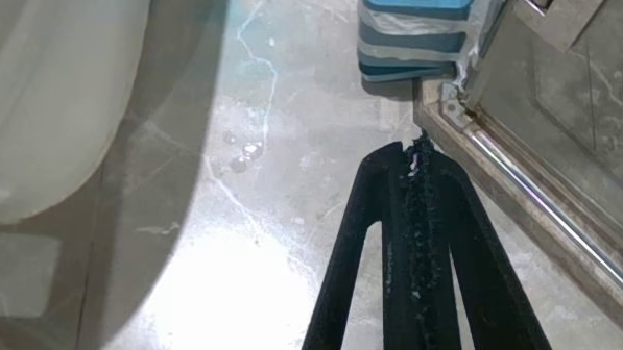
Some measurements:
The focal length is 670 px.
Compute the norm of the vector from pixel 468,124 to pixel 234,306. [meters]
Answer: 0.286
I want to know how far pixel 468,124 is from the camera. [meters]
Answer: 0.639
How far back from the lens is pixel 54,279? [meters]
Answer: 0.670
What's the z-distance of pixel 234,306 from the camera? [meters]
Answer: 0.652
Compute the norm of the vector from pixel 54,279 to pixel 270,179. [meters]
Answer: 0.235
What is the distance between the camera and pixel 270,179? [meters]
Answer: 0.695
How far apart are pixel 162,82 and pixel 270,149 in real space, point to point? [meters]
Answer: 0.144
